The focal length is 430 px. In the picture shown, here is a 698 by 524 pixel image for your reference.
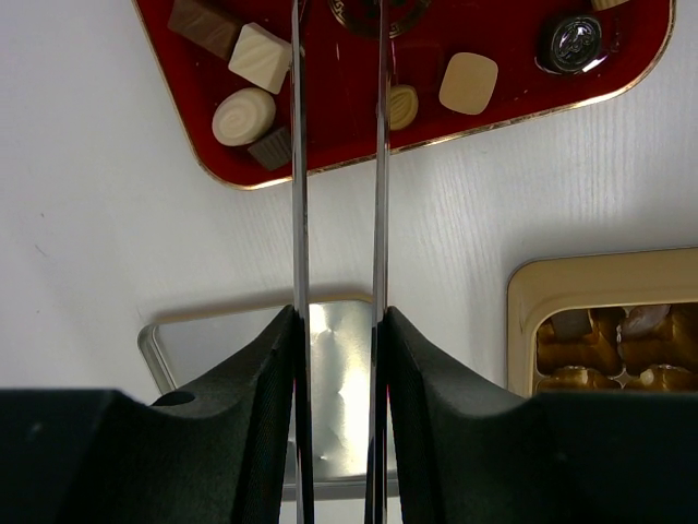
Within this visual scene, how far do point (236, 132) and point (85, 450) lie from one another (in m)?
0.224

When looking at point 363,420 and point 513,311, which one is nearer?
point 513,311

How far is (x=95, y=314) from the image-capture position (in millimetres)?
321

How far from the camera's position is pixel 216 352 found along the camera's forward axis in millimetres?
320

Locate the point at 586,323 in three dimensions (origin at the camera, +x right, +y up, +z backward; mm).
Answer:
(136, -34, -246)

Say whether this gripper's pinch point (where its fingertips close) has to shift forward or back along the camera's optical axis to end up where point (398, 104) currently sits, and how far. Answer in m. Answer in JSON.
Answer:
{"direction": "forward", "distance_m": 0.067}

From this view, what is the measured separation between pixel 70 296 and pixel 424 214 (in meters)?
0.266

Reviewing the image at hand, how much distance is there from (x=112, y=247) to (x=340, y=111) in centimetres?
18.4

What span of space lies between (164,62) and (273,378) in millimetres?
201

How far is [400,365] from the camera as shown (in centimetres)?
9.8

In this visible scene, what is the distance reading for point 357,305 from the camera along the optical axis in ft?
0.938

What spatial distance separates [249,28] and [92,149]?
0.432ft

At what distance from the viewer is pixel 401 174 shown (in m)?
0.247

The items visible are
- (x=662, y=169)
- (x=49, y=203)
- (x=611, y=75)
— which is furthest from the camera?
(x=49, y=203)

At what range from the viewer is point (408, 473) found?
83 mm

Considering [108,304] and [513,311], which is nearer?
[513,311]

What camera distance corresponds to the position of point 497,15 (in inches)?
8.12

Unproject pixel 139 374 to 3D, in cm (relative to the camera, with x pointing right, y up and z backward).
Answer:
(-16.9, -8.9, -34.1)

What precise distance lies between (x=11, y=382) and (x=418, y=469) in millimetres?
426

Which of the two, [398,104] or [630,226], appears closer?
[398,104]

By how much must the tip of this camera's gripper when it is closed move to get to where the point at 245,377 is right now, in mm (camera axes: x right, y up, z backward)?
(-18, -4, 64)

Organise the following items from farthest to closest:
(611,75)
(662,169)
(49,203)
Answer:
(49,203) → (662,169) → (611,75)

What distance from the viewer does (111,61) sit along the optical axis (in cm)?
24.1

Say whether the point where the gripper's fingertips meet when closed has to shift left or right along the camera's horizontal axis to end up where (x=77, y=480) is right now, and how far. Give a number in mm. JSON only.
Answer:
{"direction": "left", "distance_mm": 16}

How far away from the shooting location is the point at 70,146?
0.266m

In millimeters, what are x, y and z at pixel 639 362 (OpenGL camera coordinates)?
(156, -53, -228)

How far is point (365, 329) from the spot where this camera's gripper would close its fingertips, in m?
0.147
